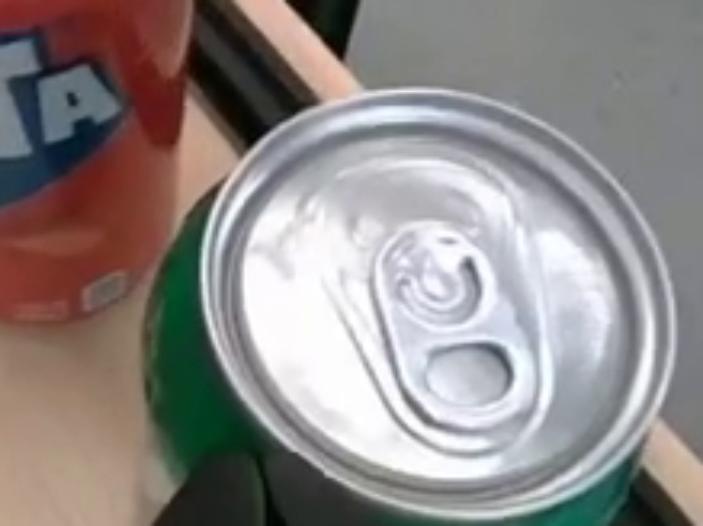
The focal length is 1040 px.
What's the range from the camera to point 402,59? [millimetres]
That's 1419 millimetres.

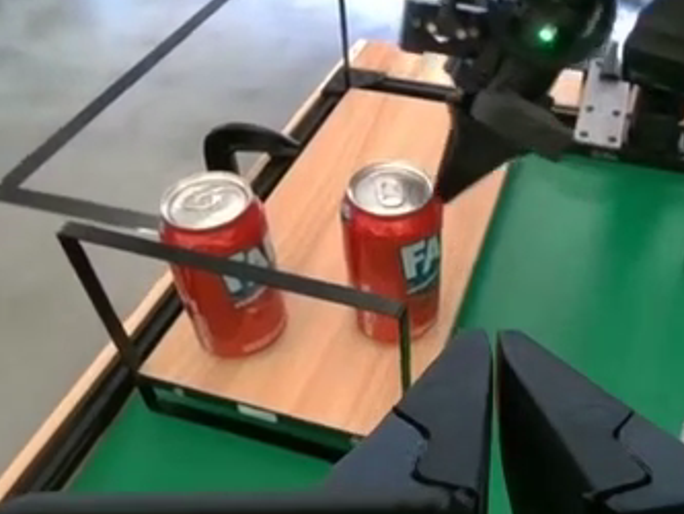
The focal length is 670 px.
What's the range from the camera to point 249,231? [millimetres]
That's 421 millimetres.

